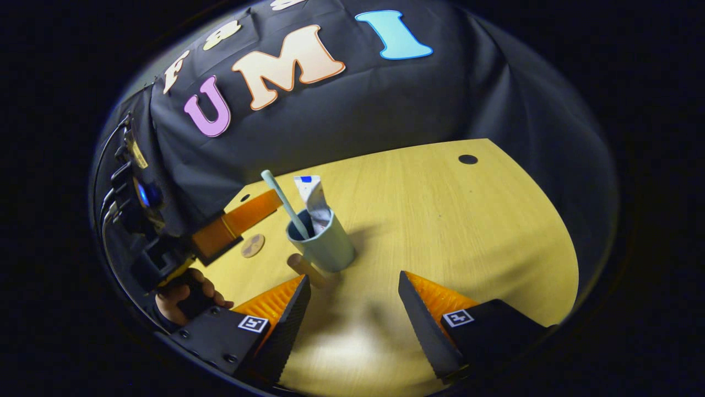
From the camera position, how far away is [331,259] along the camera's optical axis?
0.258 meters

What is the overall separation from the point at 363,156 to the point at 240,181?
594mm

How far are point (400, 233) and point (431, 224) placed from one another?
0.199 feet

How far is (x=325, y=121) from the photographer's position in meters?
0.523

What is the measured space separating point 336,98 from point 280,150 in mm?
313

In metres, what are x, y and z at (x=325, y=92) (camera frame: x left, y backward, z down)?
(0.087, -0.449, -0.393)

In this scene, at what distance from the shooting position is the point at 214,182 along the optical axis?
0.662 m

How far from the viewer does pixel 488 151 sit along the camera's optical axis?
1.304 feet

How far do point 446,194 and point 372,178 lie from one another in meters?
0.212

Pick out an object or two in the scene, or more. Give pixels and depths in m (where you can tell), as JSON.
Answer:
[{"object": "cup", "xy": [327, 248], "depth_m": 0.243}, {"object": "coaster", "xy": [253, 246], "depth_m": 0.402}, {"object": "toothpaste", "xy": [312, 198], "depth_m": 0.235}, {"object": "wooden desktop", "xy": [468, 231], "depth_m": 0.250}, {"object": "toothbrush", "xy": [285, 204]}]

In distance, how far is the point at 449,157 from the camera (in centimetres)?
43.7

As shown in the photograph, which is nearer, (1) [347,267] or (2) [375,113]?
(1) [347,267]

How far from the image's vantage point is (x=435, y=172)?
1.331 ft

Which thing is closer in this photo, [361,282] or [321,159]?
[361,282]

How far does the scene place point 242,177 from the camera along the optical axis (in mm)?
711

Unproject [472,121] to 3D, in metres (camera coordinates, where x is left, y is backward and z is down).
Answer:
(-0.411, -0.440, -0.317)

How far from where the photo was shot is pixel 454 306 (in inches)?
3.16

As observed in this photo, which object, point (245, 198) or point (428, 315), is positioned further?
point (245, 198)
